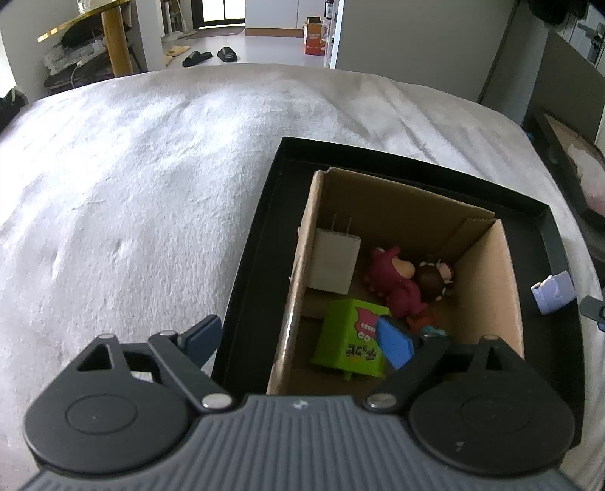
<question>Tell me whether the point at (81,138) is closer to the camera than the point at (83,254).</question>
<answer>No.</answer>
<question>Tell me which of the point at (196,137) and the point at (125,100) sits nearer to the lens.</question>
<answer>The point at (196,137) is nearer.</answer>
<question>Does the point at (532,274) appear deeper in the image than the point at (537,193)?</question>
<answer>No.</answer>
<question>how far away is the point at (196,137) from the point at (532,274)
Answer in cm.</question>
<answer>Roughly 47.8 cm.</answer>
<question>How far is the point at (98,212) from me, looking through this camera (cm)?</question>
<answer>The depth is 26.5 cm.</answer>
